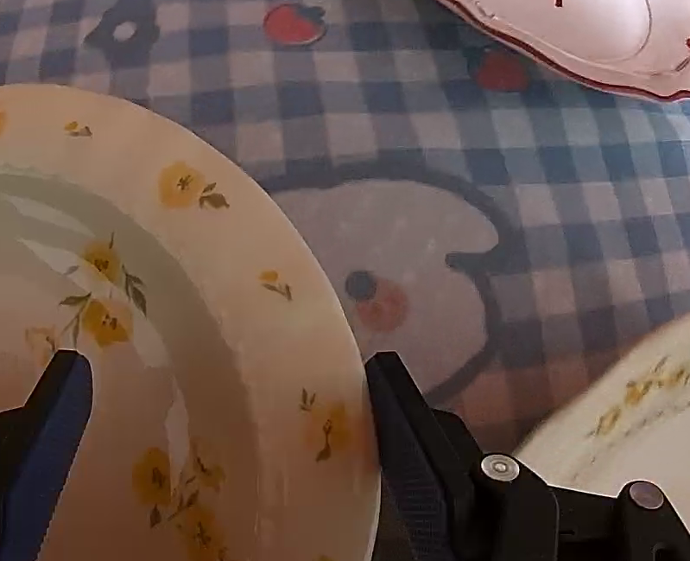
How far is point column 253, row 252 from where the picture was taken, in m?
0.117 meters.

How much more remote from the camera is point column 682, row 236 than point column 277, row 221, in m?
0.056 meters.

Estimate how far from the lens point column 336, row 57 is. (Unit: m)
0.177 meters.

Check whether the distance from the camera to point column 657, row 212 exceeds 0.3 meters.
No.

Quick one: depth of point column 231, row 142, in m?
0.163 meters.

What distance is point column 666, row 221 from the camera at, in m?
0.176 meters.

